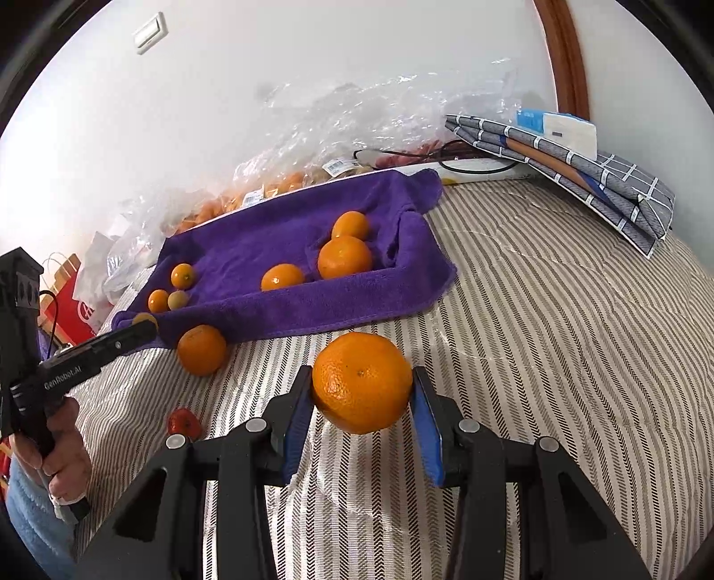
### Reading this photo right to left, which comes first, the large dimpled orange mandarin near x=360, y=373 or the small red fruit near x=182, y=421?
the large dimpled orange mandarin

### Suppose a bug flipped the camera feed horizontally. Would the large dimpled orange mandarin near x=360, y=373 then show up to the right or left of the small red fruit near x=182, y=421?
left

